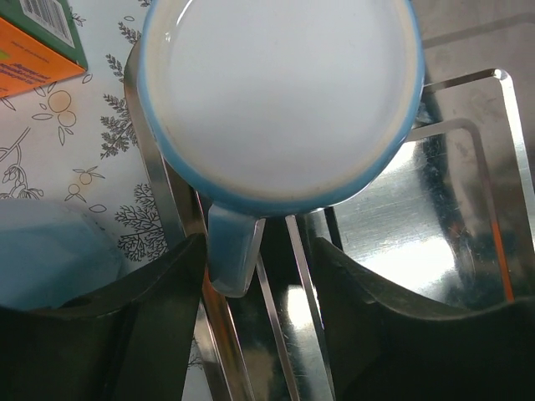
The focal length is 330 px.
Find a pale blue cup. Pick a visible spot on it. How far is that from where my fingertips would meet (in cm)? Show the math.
Where the fingertips would meet: at (257, 243), depth: about 14.9 cm
Pale blue cup: at (279, 104), depth: about 8.5 cm
Ahead = object depth - fingertip depth = 8.5 - 14.9 = -6.4 cm
Right of the fingertips: about 0.6 cm
Down from the fingertips: about -4.4 cm
Straight-line distance = sqrt(ahead^2 + right^2 + down^2) = sqrt((-6.4)^2 + 0.6^2 + (-4.4)^2) = 7.8 cm
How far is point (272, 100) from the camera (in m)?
0.085
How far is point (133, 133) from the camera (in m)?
0.176
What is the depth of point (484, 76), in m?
0.170
